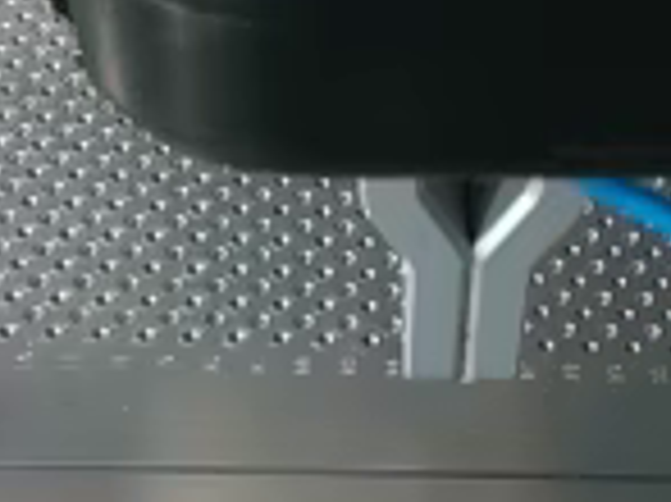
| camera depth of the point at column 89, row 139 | 695 mm |
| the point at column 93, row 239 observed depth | 647 mm |
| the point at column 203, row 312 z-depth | 622 mm |
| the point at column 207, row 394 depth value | 591 mm |
